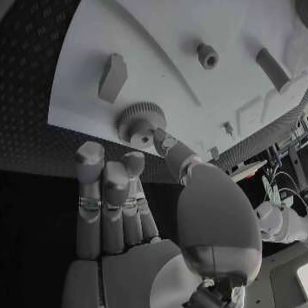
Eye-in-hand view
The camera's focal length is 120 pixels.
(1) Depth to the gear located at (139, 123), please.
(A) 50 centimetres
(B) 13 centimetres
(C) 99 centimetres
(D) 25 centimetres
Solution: B
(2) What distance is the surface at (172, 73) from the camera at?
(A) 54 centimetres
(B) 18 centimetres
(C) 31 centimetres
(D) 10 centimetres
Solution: D
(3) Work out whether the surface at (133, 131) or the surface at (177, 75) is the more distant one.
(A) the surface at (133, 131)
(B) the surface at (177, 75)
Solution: A
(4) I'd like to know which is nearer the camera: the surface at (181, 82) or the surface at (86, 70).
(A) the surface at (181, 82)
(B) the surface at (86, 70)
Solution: B
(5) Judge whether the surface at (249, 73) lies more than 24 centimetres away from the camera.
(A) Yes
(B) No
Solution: B
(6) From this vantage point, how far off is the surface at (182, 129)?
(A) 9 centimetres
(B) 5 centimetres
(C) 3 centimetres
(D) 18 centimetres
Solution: D
